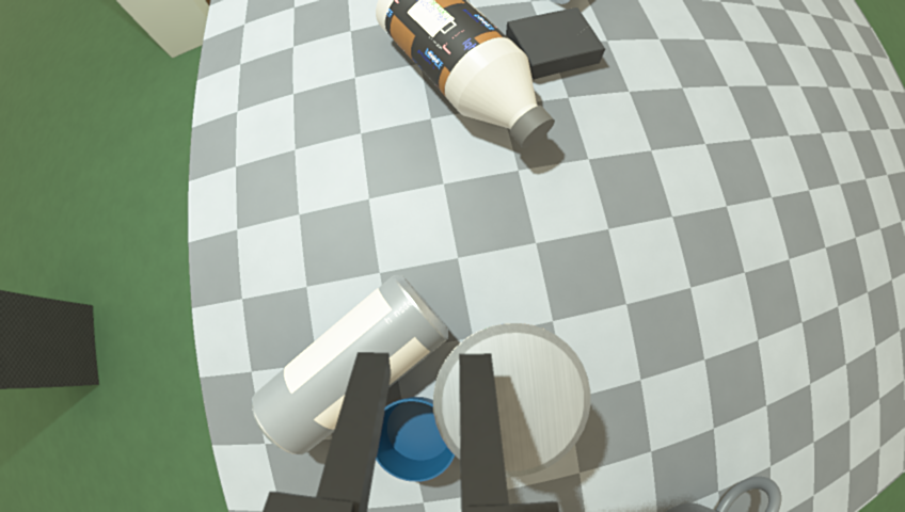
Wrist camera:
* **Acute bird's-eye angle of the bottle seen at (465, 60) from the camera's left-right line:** 54°
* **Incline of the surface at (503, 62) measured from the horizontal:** 30°
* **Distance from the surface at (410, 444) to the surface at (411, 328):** 96 millimetres
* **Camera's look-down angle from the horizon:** 79°
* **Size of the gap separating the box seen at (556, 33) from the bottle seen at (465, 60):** 10 millimetres
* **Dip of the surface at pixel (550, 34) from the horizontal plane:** 0°
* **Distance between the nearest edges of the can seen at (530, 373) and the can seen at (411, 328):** 8 millimetres
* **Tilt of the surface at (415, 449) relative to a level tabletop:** 0°
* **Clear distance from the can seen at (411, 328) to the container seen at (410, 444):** 9 millimetres
